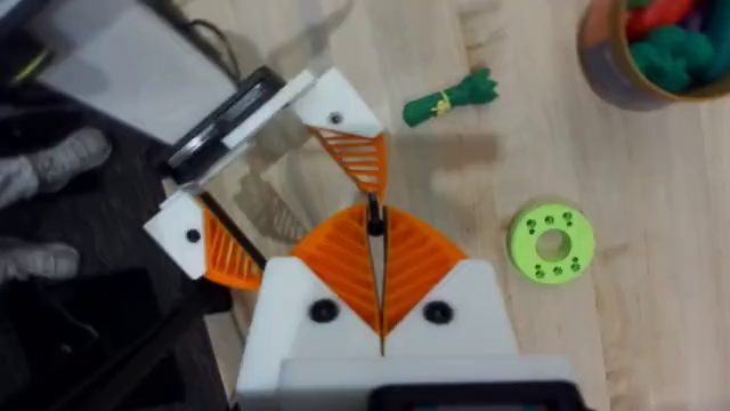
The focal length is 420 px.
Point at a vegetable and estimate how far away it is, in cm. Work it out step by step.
Position in the image: (449, 97)
Opposite edges: (405, 123), (494, 80)
Size in pixels = √((494 - 405)² + (123 - 80)²) = 99 px
Real size ≈ 9.7 cm
Depth = focal length × real size / size in pixels = 420 × 9.7 / 99 = 41.2 cm
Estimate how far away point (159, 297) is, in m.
1.39
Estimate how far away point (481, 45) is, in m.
0.44
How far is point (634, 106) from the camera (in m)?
0.44
